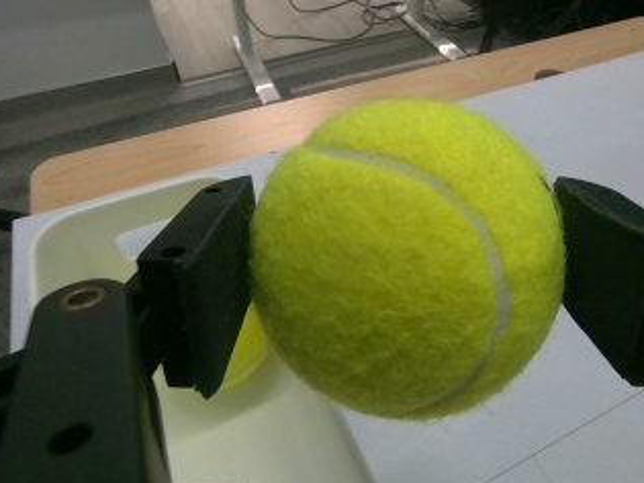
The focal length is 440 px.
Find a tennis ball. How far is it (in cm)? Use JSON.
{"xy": [405, 254], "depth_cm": 7.9}
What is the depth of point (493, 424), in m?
0.24
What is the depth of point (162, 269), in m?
0.07
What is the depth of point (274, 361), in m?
0.27
